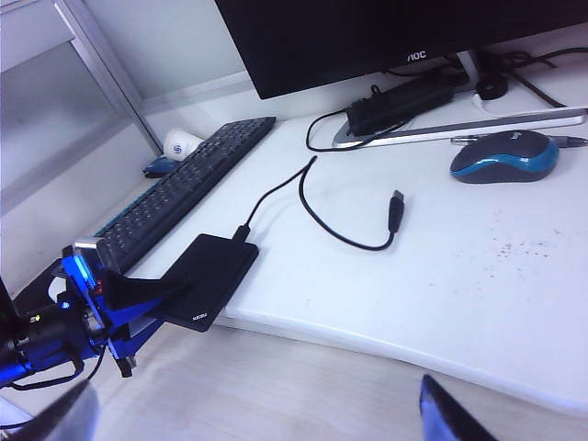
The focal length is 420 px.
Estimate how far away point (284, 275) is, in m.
0.43
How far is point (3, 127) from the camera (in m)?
0.80
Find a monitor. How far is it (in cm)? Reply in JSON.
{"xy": [297, 45], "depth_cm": 59.8}
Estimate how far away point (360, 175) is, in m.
0.53
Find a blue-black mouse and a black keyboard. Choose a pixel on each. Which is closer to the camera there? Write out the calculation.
Blue-black mouse: pixel (513, 155), depth: about 39.1 cm
Black keyboard: pixel (145, 220), depth: about 63.0 cm
Depths: 39.1 < 63.0
Closer to the camera: blue-black mouse
